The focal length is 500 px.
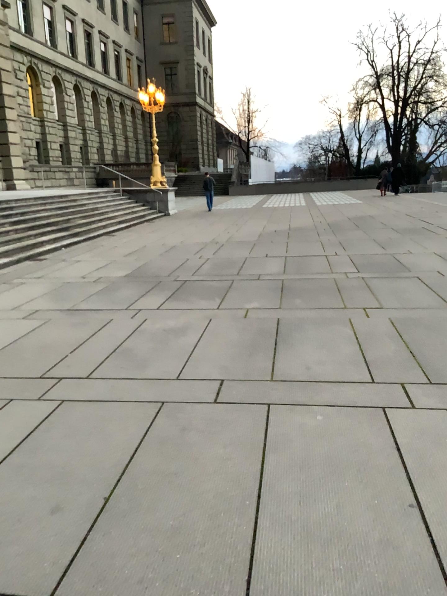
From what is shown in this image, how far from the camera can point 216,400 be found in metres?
3.49

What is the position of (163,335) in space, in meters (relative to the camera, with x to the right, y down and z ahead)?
(-0.60, 0.44, 4.98)

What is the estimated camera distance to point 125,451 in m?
2.87

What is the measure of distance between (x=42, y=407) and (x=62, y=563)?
159 cm

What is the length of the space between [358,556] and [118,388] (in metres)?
2.22

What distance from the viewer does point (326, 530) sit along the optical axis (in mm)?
2158

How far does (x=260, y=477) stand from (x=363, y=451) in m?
0.62

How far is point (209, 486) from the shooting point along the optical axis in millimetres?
2508

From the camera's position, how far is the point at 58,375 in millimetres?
4070

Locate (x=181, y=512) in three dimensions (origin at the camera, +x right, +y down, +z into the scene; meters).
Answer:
(-0.19, 1.03, 2.32)

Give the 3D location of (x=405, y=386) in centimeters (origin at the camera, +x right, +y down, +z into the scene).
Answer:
(130, 68, 355)

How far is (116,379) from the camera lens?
393cm

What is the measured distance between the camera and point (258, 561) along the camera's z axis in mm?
2016

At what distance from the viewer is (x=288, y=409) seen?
330 centimetres

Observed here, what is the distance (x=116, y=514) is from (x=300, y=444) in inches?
43.2

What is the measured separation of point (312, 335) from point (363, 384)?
1197 millimetres

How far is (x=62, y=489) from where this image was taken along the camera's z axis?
2.55 meters
